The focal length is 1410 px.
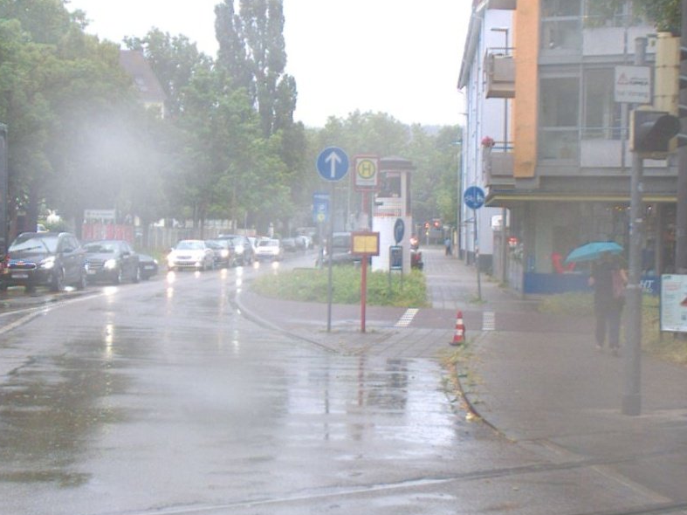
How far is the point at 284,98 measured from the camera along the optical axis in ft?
81.6

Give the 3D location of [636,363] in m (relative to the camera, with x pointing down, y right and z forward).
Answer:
(1.41, 4.09, 19.82)

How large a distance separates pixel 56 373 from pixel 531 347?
4568cm

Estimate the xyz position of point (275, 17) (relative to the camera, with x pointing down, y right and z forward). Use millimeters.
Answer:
(-4027, -1208, 24728)

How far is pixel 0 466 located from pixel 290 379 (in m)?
15.5

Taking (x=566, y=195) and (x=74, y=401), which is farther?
(x=74, y=401)

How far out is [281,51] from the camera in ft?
81.2

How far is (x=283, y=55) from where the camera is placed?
24.8m

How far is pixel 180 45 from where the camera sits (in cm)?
2457

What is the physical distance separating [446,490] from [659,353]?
42.9 ft

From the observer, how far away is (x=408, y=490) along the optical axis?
360 inches

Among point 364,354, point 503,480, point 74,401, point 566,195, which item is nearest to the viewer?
point 503,480

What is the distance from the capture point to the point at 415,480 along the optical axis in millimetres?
9484

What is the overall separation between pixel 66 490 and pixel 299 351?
53.3 feet

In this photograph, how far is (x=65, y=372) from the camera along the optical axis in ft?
213

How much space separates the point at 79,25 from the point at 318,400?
55.5m

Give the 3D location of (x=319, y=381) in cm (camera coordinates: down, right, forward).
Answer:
(208, -45, 2499)

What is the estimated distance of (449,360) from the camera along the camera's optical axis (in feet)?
64.0

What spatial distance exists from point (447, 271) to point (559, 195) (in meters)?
12.8

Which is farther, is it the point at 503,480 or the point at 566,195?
the point at 566,195

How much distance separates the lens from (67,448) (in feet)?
34.2

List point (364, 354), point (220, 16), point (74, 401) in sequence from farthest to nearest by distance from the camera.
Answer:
point (74, 401), point (220, 16), point (364, 354)

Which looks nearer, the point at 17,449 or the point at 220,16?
the point at 17,449
